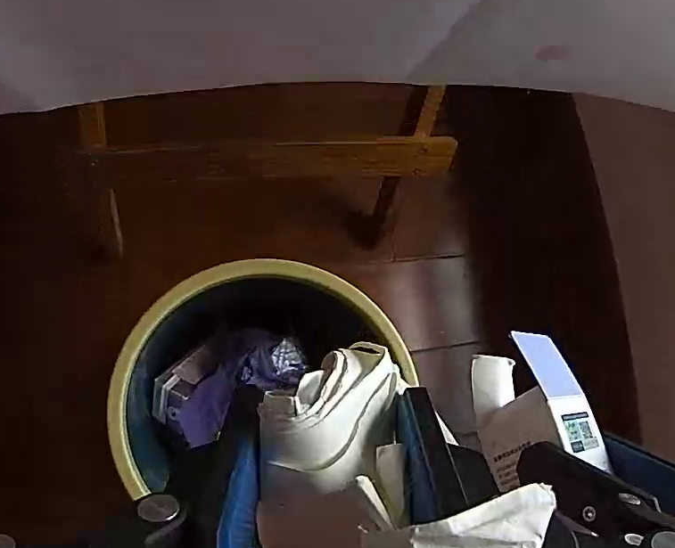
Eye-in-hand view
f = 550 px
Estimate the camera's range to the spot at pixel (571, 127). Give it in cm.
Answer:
About 85.7 cm from the camera.
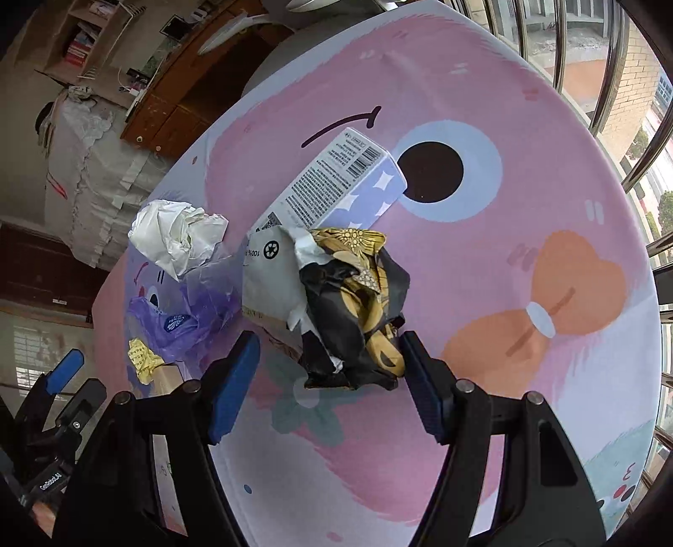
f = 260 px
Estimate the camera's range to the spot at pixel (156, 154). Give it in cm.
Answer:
About 117.5 cm from the camera.
